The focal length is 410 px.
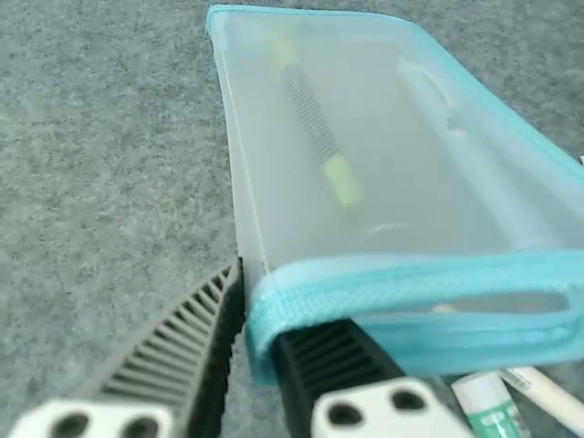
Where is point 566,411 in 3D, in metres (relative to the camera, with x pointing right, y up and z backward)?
(0.108, -0.075, -0.161)

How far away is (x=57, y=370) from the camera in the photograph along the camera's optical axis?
0.17 m

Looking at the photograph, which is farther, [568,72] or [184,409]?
[568,72]

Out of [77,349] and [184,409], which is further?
[77,349]

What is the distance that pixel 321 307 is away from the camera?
10.1 cm

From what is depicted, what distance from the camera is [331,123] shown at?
0.22 m

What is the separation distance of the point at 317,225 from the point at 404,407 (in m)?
0.12

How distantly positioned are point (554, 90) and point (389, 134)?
9.6 centimetres

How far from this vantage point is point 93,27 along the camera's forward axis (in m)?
0.25

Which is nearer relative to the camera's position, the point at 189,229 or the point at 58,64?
the point at 189,229

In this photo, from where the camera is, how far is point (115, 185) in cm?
20.5

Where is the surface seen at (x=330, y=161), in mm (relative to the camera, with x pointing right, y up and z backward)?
(20, 30, -209)

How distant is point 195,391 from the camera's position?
0.08m

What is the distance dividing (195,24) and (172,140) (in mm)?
84

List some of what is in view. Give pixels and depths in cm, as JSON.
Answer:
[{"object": "yellow-green pen", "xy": [315, 128], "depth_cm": 22.0}]

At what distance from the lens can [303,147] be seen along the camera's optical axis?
213 mm

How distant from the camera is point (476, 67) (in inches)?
9.32

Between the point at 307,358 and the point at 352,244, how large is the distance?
3.93 inches
